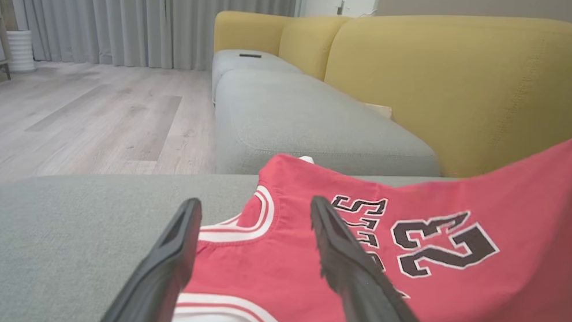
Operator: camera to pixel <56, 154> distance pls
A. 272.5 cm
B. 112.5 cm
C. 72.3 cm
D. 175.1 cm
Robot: B. 112.5 cm
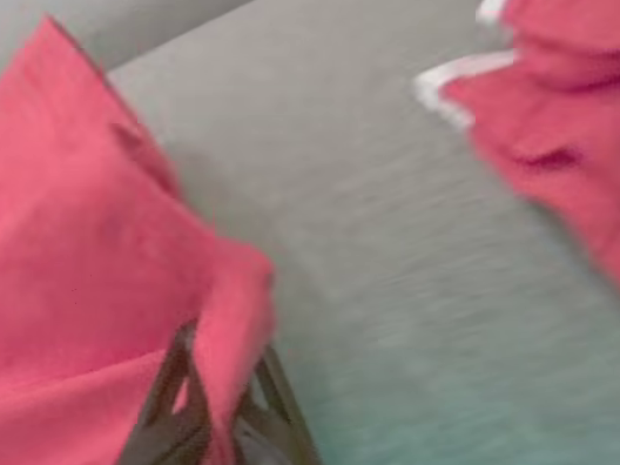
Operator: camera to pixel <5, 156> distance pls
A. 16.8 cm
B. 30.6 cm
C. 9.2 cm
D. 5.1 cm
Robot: A. 16.8 cm
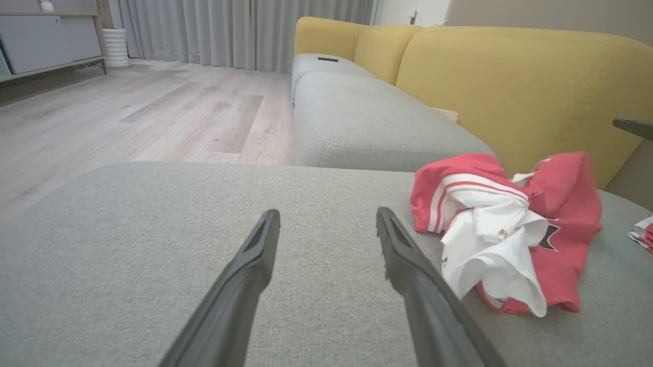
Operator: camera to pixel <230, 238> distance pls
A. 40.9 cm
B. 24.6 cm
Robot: B. 24.6 cm
